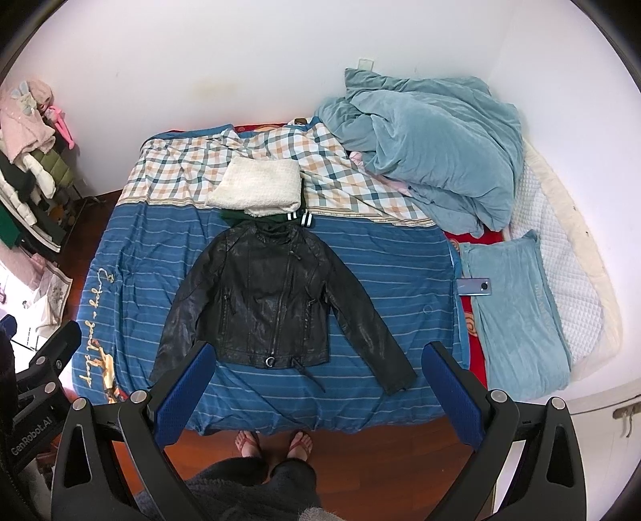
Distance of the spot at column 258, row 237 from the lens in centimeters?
86.2 cm

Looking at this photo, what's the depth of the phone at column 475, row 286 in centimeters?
84.2 cm

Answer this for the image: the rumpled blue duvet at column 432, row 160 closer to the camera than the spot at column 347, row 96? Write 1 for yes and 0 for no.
1

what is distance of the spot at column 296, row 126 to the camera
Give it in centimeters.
113.2 cm

